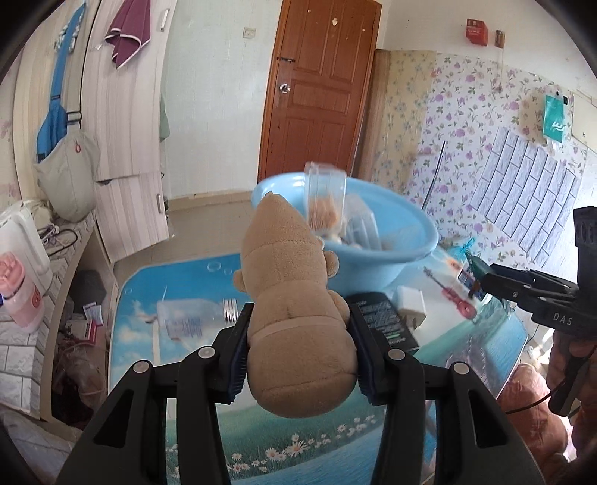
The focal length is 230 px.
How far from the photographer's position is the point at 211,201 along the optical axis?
61.84 inches

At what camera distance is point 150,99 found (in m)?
0.517

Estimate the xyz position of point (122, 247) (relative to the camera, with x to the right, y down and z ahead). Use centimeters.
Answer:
(-80.9, -1.1, 81.7)

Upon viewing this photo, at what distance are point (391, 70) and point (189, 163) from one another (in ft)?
5.788

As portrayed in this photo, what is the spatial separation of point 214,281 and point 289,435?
0.200 meters

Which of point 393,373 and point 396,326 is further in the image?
point 396,326

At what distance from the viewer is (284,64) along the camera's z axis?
1.196 m

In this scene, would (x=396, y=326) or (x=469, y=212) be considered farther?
(x=469, y=212)

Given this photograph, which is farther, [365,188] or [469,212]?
[469,212]

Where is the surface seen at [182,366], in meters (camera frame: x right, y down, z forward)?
(-0.040, 0.040, 0.064)

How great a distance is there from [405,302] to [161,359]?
0.882ft

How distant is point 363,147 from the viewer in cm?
180.6

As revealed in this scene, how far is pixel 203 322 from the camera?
0.629 feet

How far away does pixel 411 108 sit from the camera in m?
1.351

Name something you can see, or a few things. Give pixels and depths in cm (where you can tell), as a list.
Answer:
- tan plush toy [294,298]: 8.9 cm
- clear plastic bottle [194,317]
- light blue basin [406,246]
- white block [410,302]: 24.4 cm
- kettle [22,243]

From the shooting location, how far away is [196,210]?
4.914 feet

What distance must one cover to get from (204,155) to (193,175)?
0.535 feet

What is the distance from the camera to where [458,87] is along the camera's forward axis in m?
0.945
